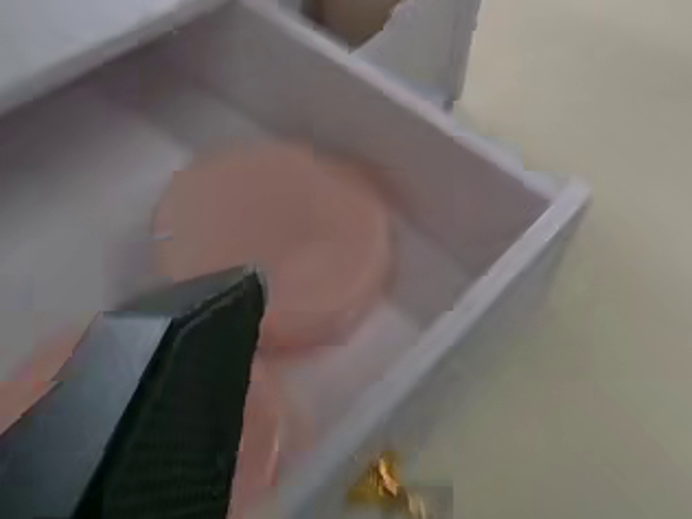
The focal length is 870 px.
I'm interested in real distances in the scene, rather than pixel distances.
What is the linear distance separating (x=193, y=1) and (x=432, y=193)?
0.075m

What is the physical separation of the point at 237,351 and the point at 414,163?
134mm

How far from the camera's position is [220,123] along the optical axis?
0.805 ft

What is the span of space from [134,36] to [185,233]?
0.048 meters

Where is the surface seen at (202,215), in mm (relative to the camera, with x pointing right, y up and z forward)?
(-35, 11, 219)

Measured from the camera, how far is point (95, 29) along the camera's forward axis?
0.648 feet

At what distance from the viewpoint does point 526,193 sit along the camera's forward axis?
0.671ft

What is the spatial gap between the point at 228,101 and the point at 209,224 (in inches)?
1.83

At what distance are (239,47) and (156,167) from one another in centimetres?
3.9

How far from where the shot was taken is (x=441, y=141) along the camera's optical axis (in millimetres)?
212

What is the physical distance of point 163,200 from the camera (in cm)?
22.4

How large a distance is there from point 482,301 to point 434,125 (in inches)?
2.15

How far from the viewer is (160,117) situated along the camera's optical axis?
240mm

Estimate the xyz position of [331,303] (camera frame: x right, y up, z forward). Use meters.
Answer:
(-0.003, -0.010, 0.205)

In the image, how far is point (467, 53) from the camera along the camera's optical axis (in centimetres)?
34.2

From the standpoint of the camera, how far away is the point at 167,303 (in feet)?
0.288

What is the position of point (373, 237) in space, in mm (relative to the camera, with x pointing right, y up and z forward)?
(7, 6, 216)

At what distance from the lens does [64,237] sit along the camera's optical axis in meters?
0.219
